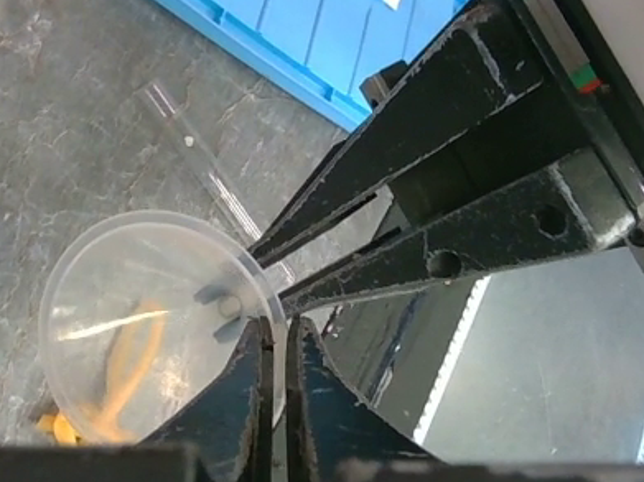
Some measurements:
**So is point (410, 315) further from the camera than 15 inches, would you say?**
yes

**How much is the distance from point (488, 112) to point (409, 338) (inches)? Just the number.**
13.9

**How far from the camera would you say point (317, 277) is (inches)? Just the number.**
7.3

**Check whether the distance from the camera to point (554, 390) is below 19 inches.**
no

**I'd like the distance from the camera to point (247, 9). Report lengths in inches. Just the number.**
15.7

**From where this photo was taken, how far away is point (488, 112) (inches)? Just the number.**
5.8

**How far into the scene is point (542, 94), counting from the camera (inches)? Just the number.**
5.7

